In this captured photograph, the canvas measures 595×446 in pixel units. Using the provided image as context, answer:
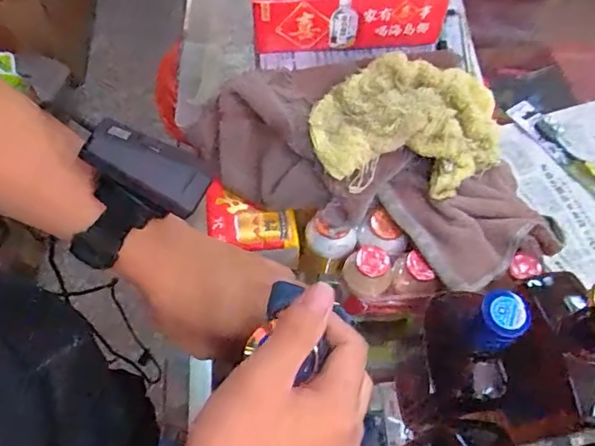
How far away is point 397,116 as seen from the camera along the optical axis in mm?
442

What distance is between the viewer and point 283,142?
1.536 feet

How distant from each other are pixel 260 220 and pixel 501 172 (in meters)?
0.240

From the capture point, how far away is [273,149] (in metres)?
0.473

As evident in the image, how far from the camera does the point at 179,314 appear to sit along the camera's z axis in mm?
322

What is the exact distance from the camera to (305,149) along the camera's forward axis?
461 millimetres

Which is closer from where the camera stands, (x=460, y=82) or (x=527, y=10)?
(x=460, y=82)

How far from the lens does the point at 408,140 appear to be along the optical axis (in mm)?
450

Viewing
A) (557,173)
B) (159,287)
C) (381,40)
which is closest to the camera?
(159,287)

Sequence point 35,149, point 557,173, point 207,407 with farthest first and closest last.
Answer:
point 557,173
point 35,149
point 207,407

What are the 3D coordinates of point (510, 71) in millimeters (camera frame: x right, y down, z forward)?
(436, -311, 1058)

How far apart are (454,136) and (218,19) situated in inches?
13.54

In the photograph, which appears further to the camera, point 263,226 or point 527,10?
point 527,10

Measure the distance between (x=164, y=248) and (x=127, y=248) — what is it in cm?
2.2

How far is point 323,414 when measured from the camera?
0.243 metres

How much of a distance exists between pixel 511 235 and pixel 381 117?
0.150 meters

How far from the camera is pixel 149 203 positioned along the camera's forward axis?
0.289m

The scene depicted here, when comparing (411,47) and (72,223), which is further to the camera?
(411,47)

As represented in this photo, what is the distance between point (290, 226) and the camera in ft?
1.607

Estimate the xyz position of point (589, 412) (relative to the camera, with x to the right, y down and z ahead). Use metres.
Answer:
(0.194, 0.126, 0.343)

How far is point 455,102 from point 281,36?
0.178 m

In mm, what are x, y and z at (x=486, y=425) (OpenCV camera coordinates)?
(128, 138, 350)

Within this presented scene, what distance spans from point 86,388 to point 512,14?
0.886 m
